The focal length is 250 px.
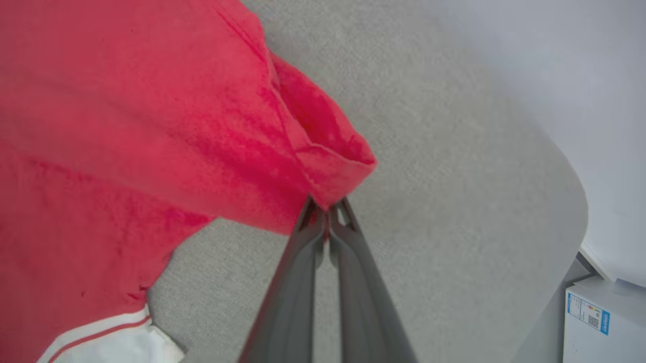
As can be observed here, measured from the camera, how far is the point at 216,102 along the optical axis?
195mm

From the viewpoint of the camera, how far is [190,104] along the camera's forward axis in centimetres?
19.2

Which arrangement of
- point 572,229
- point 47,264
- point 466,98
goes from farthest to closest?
1. point 572,229
2. point 466,98
3. point 47,264

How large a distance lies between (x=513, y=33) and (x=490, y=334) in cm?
39.7

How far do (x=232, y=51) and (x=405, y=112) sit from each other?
0.160m

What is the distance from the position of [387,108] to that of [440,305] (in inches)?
8.27

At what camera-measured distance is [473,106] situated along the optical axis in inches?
9.99

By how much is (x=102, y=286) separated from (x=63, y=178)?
91 mm

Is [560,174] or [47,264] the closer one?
[47,264]

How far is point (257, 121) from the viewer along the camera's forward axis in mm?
197

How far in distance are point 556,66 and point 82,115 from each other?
0.545 m

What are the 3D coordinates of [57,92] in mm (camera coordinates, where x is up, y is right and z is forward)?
(64, -198, 175)

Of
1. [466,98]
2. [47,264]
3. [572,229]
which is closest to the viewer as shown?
[47,264]

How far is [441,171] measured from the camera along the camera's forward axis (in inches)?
9.58

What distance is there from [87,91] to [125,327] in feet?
0.622

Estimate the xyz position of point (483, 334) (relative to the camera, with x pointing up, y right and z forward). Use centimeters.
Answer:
(-18.0, 18.6, 27.4)

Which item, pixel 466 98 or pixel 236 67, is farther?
pixel 466 98

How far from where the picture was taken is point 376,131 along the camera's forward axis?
226 millimetres

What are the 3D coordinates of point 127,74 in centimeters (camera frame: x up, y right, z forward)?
(7.9, -14.7, 18.3)

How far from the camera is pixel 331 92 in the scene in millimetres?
215

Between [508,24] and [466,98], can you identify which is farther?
[508,24]

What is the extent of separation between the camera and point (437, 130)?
0.793 feet

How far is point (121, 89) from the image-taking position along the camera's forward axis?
18.3 cm
